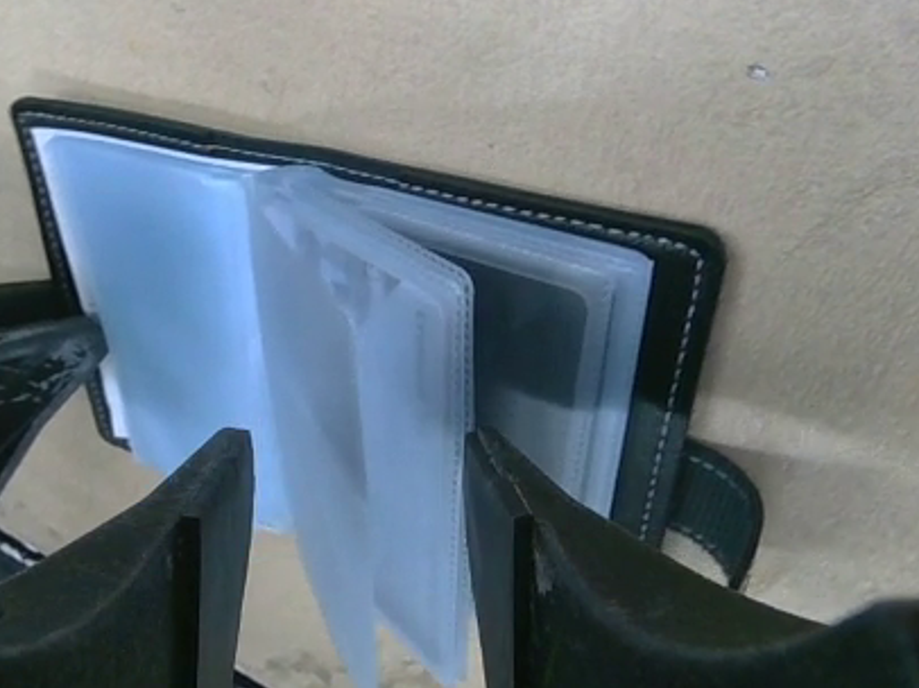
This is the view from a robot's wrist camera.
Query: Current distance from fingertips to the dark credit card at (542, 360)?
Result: about 3.6 cm
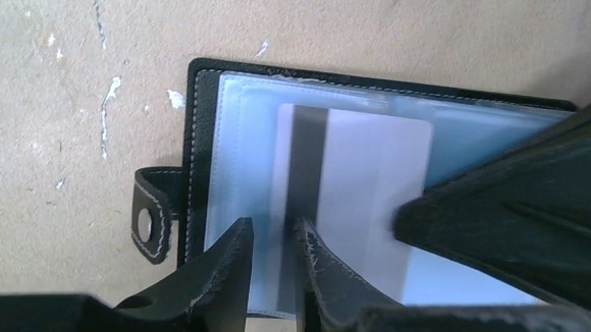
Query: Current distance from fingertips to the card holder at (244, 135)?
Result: about 3.5 cm
